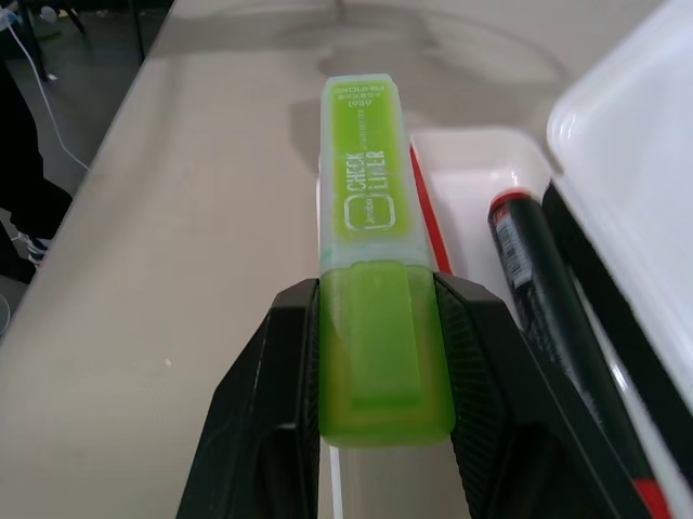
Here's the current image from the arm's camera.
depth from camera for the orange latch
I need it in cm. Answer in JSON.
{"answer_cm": null}
Locate a highlighter and estimate the distance from the camera (cm). Answer in JSON.
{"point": [370, 271], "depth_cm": 9.1}
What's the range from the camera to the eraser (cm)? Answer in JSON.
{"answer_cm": null}
